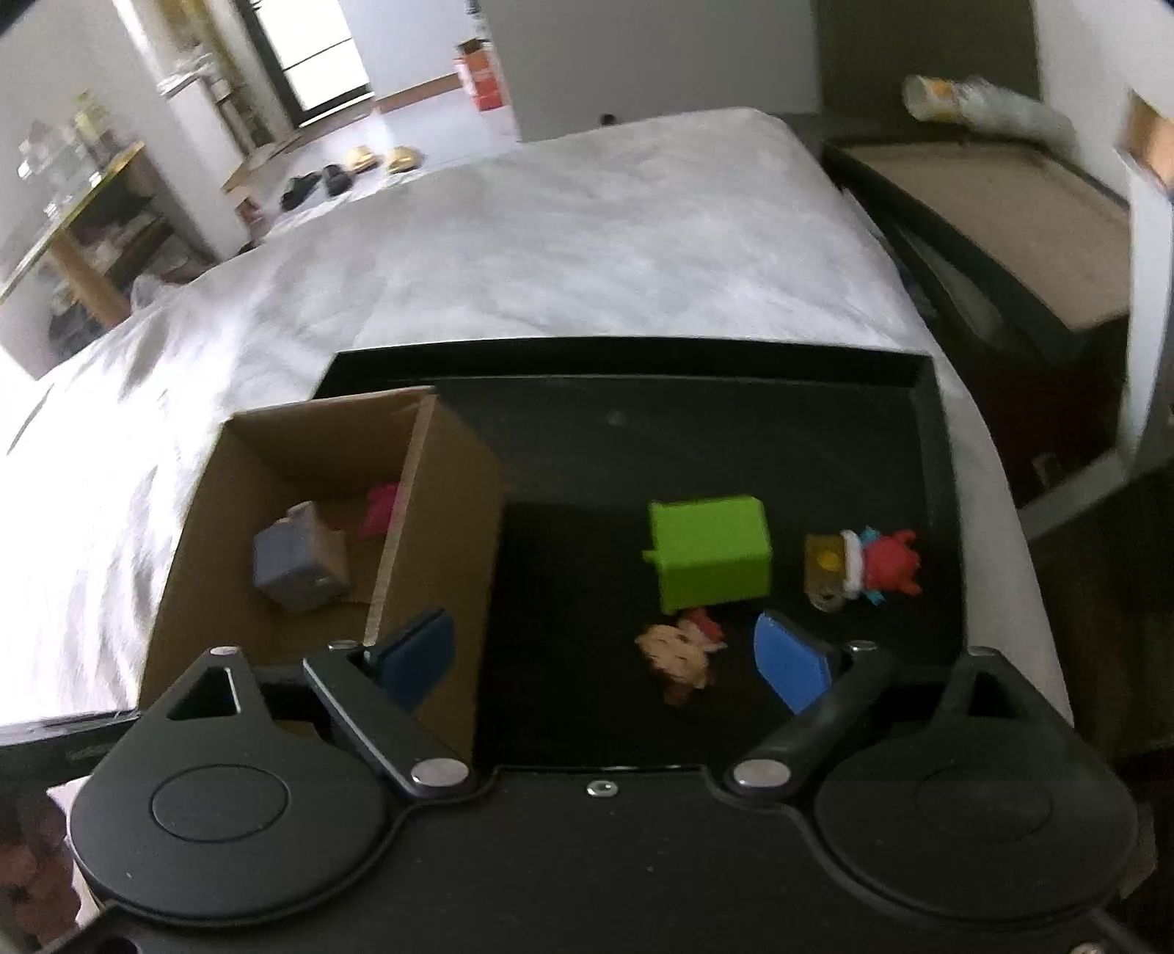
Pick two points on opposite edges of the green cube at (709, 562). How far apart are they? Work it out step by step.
Physical span ≈ 4.3 cm
Opposite edges: (698, 501), (717, 603)
Span in pixels = sqrt((717 - 698)^2 + (603 - 501)^2) = 104 px
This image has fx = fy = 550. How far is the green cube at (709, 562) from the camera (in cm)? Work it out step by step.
Depth = focal length * physical span / span in pixels = 550 * 4.3 / 104 = 22.7 cm
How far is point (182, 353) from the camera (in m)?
0.480
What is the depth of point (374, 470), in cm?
26.1
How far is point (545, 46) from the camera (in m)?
1.026
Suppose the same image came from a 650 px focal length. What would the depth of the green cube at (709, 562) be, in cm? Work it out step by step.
Depth = focal length * physical span / span in pixels = 650 * 4.3 / 104 = 26.9 cm
